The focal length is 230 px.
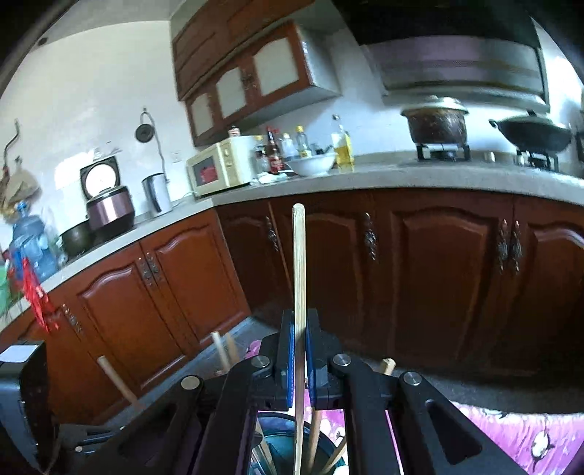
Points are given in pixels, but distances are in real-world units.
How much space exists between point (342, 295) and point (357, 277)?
10.9 centimetres

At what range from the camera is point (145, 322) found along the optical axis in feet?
2.709

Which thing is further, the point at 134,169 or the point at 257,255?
the point at 134,169

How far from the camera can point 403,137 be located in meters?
0.862

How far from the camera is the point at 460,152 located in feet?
1.829

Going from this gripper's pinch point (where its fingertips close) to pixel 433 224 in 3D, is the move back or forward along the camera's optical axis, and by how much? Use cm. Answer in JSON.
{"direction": "forward", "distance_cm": 36.9}

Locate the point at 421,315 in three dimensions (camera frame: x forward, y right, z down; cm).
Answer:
(62.7, 40.8, 17.7)

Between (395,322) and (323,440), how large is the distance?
648mm

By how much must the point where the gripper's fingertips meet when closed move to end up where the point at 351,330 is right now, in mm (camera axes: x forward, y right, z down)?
(728, 227, 245)

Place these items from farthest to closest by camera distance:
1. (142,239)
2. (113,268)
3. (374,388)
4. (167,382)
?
1. (167,382)
2. (142,239)
3. (113,268)
4. (374,388)

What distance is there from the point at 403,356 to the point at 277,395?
2.827 ft

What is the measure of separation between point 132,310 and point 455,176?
1.211 m

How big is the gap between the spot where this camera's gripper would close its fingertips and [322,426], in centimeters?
22.6

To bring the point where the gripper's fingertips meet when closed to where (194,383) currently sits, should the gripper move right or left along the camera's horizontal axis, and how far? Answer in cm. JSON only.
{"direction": "left", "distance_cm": 3.5}

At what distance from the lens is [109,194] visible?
2.300ft

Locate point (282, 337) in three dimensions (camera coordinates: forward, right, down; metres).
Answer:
(0.095, -0.005, 0.034)

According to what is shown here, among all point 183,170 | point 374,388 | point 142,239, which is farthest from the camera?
point 183,170

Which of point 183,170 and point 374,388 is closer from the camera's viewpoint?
point 374,388

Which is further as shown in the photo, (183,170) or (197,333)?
(183,170)

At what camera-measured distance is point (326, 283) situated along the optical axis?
828 millimetres

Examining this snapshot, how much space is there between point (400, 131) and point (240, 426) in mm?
1162

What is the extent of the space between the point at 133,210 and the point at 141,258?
0.839ft

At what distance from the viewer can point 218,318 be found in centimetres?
114.6

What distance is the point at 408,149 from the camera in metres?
0.877

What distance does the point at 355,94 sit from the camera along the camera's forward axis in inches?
34.97

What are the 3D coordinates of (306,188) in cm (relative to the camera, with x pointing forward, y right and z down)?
(67.8, 3.7, -22.3)

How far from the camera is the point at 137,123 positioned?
102.1 centimetres
